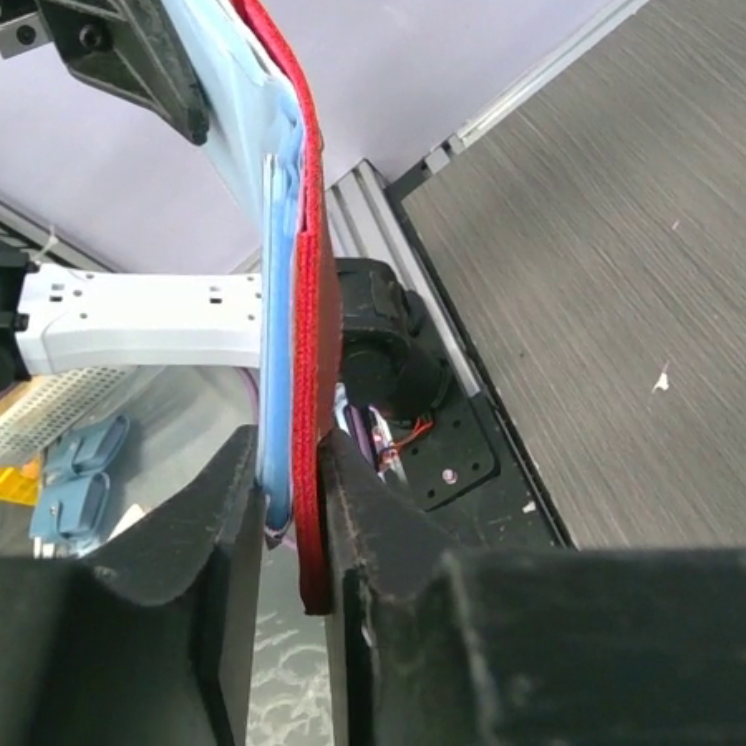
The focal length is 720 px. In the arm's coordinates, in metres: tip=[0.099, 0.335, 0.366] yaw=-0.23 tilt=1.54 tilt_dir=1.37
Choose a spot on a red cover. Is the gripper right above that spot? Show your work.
Red cover: pixel (312, 348)
Going straight down, the gripper lands at: (729, 714)
Offset right in the picture ≈ 0.025 m, ignoring height (the point only appears left of the landing spot because of the viewpoint)
Offset up in the picture ≈ -0.001 m
Picture right, in the arm's axes = (cos(yaw), sin(yaw)) = (cos(-0.23), sin(-0.23)) = (0.974, -0.228)
Picture up, in the arm's axes = (-sin(yaw), cos(yaw)) = (0.228, 0.974)
Move = offset right * picture right + offset up * picture up = 0.025 * (0.974, -0.228) + (-0.001) * (0.228, 0.974) = (0.024, -0.007) m
Target = tip + move = (0.099, 0.335) + (0.024, -0.007) = (0.123, 0.328) m
Length of the move = sqrt(0.024^2 + (-0.007)^2) = 0.025 m
Lined up (within 0.02 m)? 0.025 >= 0.02, so no
